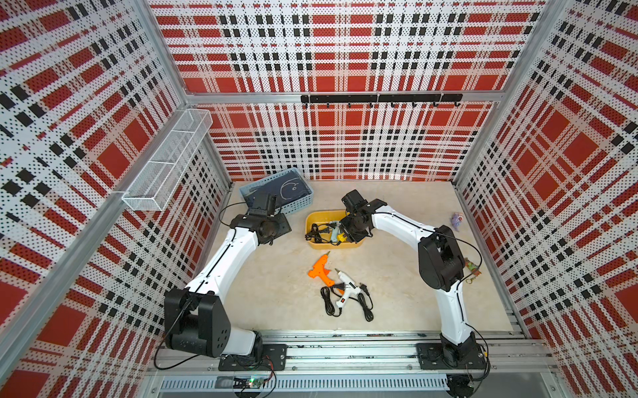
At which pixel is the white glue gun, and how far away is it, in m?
(351, 288), 0.870 m
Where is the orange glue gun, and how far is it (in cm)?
(318, 270), 92.6 cm
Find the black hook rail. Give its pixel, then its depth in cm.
(435, 98), 89.7 cm
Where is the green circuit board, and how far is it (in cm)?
(239, 382), 73.1 cm
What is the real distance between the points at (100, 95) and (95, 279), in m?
0.449
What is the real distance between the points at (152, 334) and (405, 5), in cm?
125.8
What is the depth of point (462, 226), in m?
1.062
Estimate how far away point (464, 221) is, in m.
1.076
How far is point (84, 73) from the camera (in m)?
0.558
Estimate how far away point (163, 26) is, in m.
0.753
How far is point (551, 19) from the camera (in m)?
0.724
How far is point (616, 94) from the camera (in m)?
0.575
